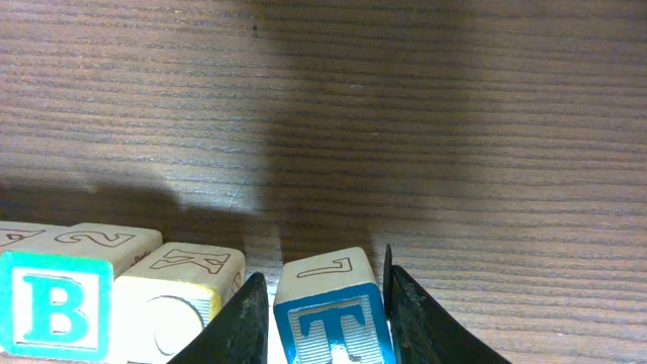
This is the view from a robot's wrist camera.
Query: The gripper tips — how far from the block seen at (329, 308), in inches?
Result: From the fingertips, the distance to the block seen at (329, 308) comes to 0.4 inches.
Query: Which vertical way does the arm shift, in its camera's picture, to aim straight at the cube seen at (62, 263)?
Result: In the gripper's camera frame, the direction toward the cube seen at (62, 263) is up.
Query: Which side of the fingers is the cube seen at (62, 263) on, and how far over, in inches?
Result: The arm's lateral step to align the jaws with the cube seen at (62, 263) is 2.7 inches to the left.
